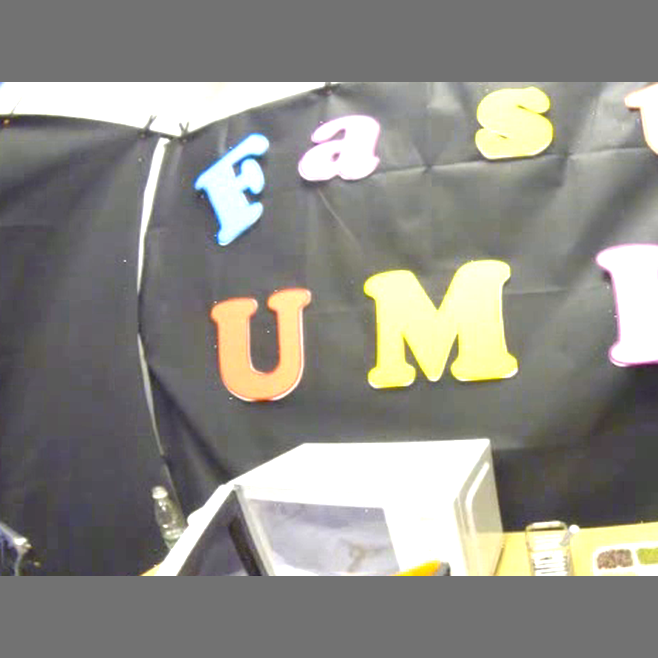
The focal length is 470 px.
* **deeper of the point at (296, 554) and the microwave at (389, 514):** The point at (296, 554)
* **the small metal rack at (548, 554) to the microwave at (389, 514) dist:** 31.9 centimetres
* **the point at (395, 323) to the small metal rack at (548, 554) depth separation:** 47.3 centimetres
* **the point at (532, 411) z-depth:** 94.9 centimetres
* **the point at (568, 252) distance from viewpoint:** 94.4 centimetres
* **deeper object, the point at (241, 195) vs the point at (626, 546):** The point at (241, 195)
